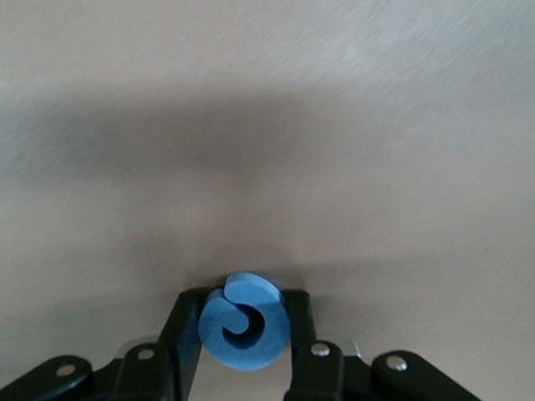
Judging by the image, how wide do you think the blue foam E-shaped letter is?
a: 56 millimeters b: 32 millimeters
b

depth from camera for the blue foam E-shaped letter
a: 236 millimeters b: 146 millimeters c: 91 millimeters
b

